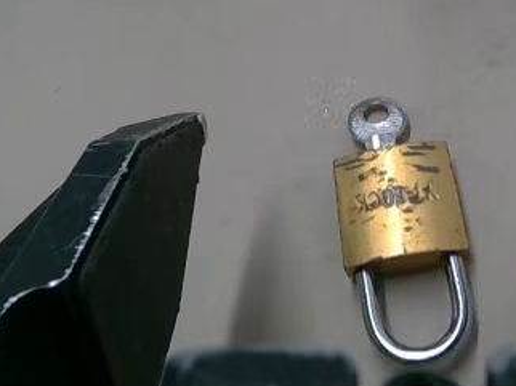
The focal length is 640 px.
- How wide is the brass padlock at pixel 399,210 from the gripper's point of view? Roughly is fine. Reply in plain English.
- Close to 22mm.
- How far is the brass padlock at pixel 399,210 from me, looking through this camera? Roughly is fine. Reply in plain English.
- About 113mm from the camera.
